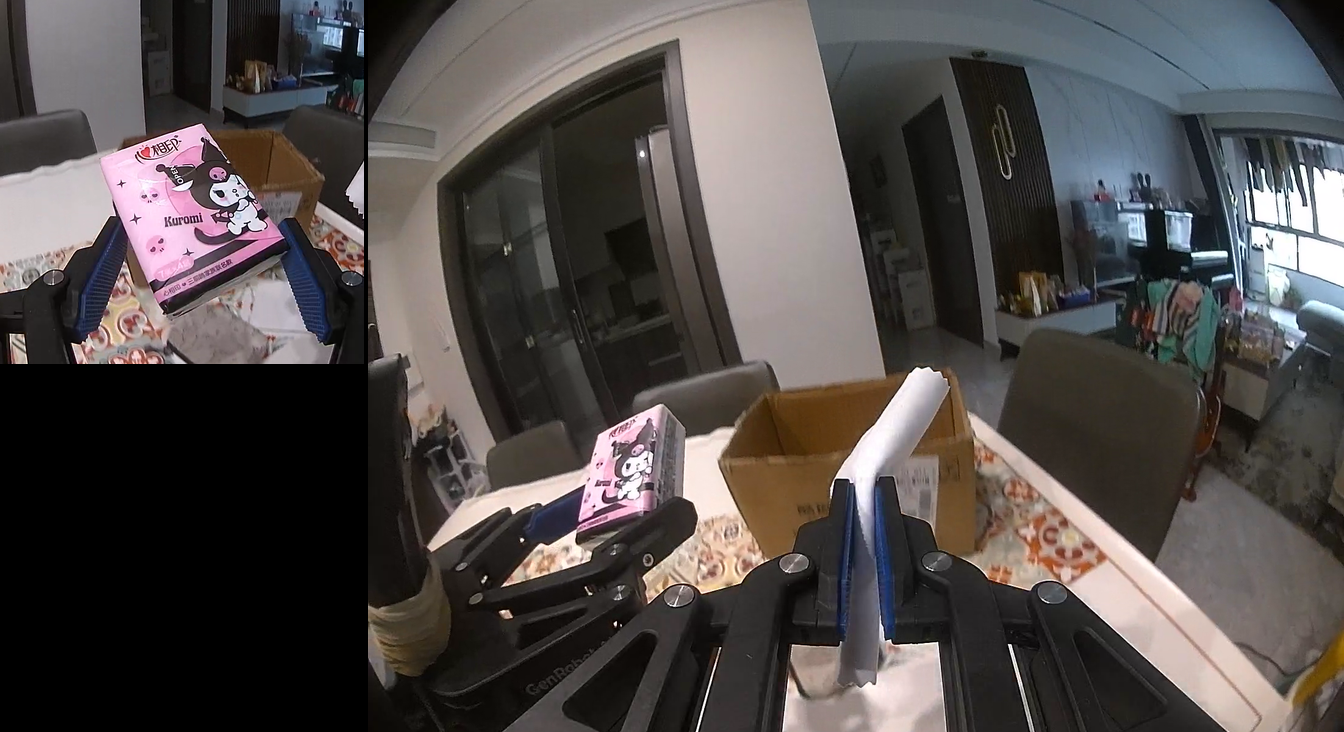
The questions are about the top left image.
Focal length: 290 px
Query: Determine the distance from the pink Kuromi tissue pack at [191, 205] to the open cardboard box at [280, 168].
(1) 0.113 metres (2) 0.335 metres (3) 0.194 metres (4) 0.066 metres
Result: 2
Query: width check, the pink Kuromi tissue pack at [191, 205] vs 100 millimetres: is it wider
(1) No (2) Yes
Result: 1
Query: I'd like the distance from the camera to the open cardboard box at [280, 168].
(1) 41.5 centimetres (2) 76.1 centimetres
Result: 1
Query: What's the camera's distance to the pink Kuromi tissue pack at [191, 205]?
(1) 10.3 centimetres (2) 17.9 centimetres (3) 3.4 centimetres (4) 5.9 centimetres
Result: 1
